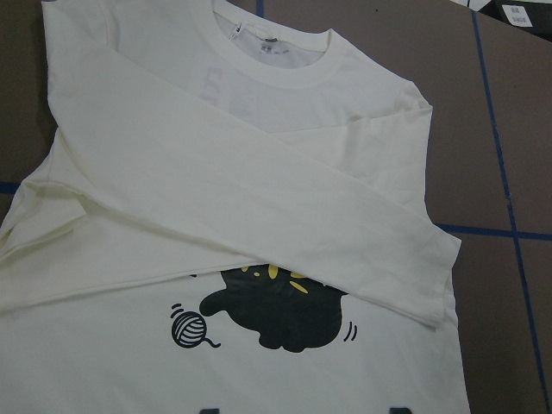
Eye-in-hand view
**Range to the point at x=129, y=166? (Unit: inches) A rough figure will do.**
15 inches

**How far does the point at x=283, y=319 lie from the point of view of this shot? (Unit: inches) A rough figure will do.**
16 inches

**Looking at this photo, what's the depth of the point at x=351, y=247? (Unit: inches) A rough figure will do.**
18 inches

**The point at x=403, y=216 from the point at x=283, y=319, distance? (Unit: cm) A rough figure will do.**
21 centimetres

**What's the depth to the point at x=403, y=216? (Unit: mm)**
499 millimetres

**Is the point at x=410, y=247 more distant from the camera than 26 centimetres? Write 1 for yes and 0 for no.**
1

